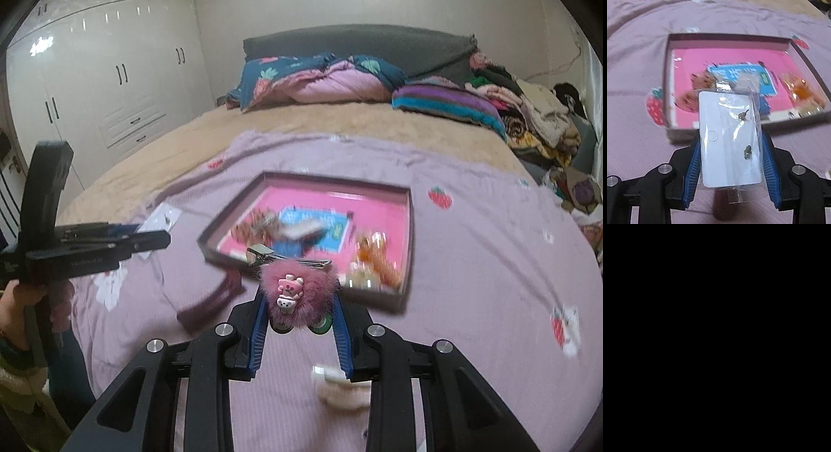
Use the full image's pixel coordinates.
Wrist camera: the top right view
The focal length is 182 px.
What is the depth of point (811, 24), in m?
0.641
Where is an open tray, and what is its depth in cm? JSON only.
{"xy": [828, 92], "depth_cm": 33.3}
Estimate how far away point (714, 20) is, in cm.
49.3
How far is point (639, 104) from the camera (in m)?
0.268
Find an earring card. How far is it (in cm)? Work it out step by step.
Location: (730, 139)
Edges: (700, 139), (761, 137)
Size in the image = √((761 − 700)² + (139 − 137)²) = 61 px
Real size ≈ 3.9 cm
Distance from the camera = focal length × real size / size in the image = 182 × 3.9 / 61 = 11.6 cm
